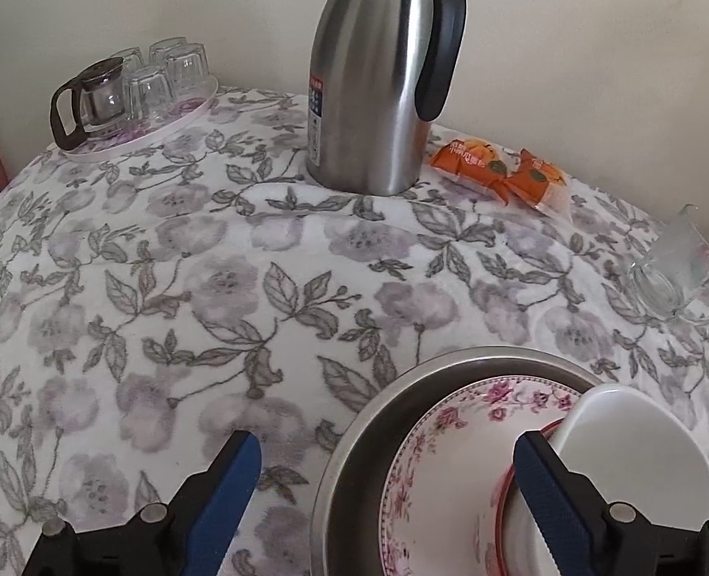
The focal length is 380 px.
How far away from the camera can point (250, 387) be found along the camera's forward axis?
25.3 cm

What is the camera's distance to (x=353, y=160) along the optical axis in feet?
1.176

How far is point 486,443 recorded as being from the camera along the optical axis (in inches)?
8.28

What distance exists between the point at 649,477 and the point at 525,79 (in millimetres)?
496

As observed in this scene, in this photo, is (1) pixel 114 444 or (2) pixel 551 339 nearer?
(1) pixel 114 444

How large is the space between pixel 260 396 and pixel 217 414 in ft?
0.110

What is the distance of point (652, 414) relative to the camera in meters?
0.130

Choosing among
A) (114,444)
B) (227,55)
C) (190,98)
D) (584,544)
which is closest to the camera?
(584,544)

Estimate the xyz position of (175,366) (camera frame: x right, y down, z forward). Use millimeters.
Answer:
(-134, 55, 257)

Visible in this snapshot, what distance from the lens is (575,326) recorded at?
30.5 cm

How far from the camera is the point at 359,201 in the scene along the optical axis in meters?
0.368

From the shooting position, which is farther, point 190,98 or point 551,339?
point 190,98

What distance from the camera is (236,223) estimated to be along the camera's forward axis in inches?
13.30

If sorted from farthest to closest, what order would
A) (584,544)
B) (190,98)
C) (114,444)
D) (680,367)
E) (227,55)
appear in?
(227,55)
(190,98)
(680,367)
(114,444)
(584,544)

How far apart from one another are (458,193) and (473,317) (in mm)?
164

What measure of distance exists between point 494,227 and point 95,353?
37.9 cm

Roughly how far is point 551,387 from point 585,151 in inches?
17.00

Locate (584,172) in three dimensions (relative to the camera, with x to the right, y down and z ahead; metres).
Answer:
(0.345, -0.190, 0.490)

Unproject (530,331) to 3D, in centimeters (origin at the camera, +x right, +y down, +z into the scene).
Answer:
(15.0, 3.5, 29.9)

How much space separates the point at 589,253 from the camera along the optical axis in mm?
362

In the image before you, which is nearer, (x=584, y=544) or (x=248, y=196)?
(x=584, y=544)

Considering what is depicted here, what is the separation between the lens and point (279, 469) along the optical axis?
21.9cm

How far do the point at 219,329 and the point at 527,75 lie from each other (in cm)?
49.0
